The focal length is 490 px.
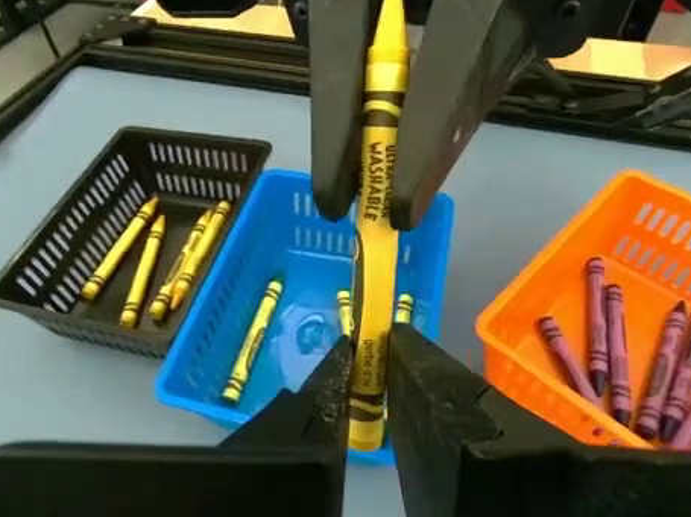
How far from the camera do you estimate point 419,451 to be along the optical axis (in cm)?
6.9

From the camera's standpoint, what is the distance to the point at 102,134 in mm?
404

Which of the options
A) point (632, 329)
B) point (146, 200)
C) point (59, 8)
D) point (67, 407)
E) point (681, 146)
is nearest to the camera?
point (67, 407)

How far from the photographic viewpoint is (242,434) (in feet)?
0.198

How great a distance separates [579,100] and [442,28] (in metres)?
0.354

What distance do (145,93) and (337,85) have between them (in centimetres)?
41.2

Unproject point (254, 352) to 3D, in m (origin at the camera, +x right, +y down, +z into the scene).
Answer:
(-0.051, 0.052, 0.270)

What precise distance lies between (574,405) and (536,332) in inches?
3.22

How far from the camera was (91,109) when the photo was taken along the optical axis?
426 millimetres

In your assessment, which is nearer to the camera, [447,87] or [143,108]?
[447,87]

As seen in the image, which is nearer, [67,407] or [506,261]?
[67,407]

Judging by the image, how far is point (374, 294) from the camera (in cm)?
9.7

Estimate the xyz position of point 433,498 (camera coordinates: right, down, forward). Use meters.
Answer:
(0.011, 0.031, 0.064)

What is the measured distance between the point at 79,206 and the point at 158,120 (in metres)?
0.150

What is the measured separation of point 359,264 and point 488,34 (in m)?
0.047

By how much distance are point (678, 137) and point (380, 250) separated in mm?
375

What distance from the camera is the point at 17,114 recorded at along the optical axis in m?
0.413

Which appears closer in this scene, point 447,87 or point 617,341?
point 447,87

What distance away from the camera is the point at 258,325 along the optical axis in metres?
0.278

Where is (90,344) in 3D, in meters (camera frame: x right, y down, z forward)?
(-0.151, 0.051, 0.278)

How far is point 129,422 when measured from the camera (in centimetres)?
24.8

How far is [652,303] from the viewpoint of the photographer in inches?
11.68

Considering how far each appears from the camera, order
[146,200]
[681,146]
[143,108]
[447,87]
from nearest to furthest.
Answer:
[447,87], [146,200], [681,146], [143,108]
